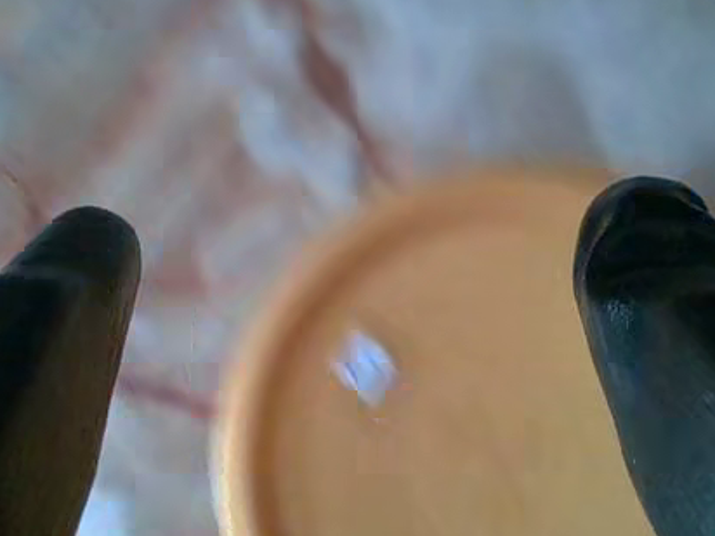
1. Pixel (153, 365) is how far from the camera, in cm?
24.3
2. Let me know the depth of pixel (674, 70). I need it in cm.
18.8
3. Please tell me the depth of pixel (368, 193) as seen from the camera. I need it in cm.
21.9
4. Next: pixel (54, 33) or pixel (669, 476), which is closer to the camera?
pixel (669, 476)
5. Can you tell if pixel (21, 226) is more than 22 cm away from the camera? (Y/N)
Y
6. What's the camera depth reading for pixel (56, 35), in cm?
29.6
